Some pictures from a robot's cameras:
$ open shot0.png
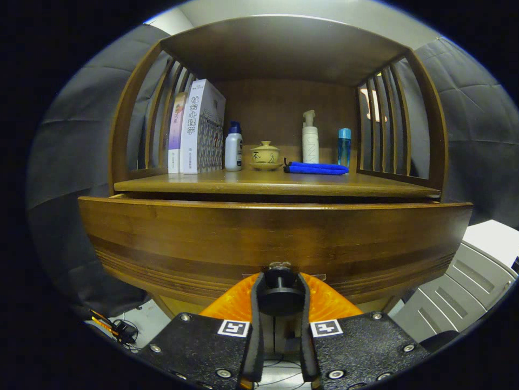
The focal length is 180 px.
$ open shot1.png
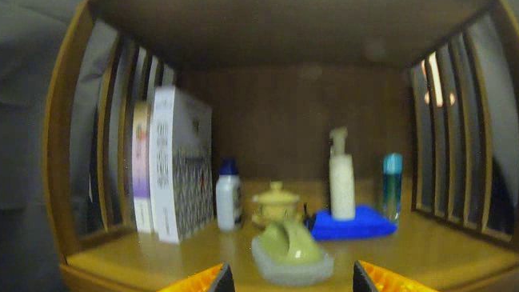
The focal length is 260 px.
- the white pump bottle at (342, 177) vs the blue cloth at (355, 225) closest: blue cloth
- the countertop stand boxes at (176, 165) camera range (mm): 349
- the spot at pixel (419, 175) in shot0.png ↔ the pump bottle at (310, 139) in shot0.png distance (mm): 274
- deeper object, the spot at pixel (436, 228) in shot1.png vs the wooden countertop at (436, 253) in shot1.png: spot at pixel (436, 228) in shot1.png
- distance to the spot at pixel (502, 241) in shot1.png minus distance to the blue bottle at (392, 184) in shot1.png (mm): -199
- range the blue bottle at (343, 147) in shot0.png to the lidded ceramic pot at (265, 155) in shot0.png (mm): 200
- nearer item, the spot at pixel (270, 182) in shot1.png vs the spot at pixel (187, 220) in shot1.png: spot at pixel (187, 220) in shot1.png
